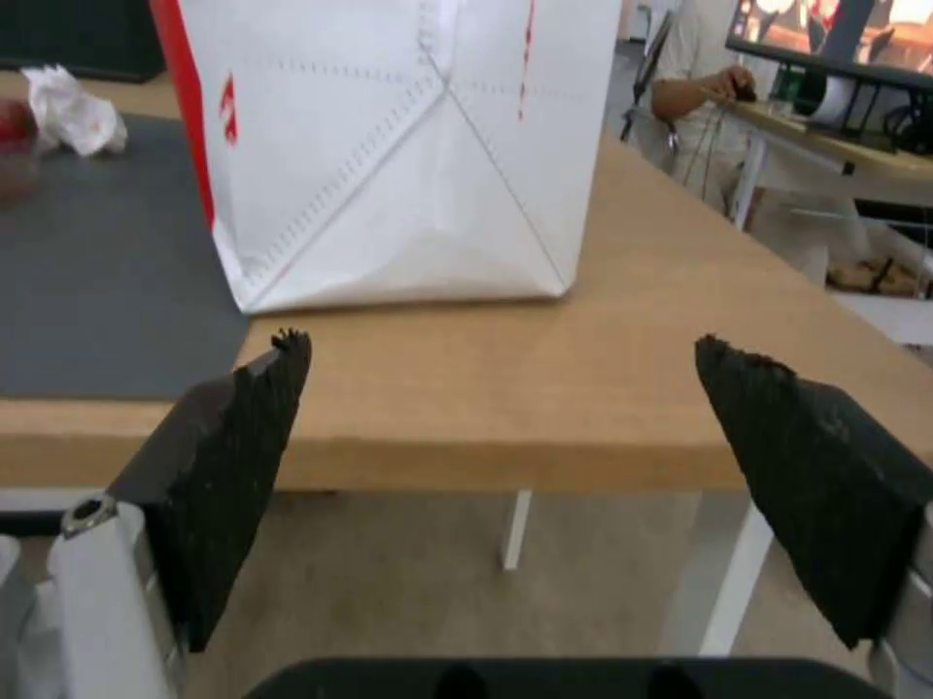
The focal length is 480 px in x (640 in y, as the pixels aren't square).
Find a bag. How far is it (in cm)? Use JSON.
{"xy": [389, 147], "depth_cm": 23.9}
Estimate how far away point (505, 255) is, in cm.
27.5
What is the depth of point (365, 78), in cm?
22.9
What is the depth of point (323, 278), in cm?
25.1
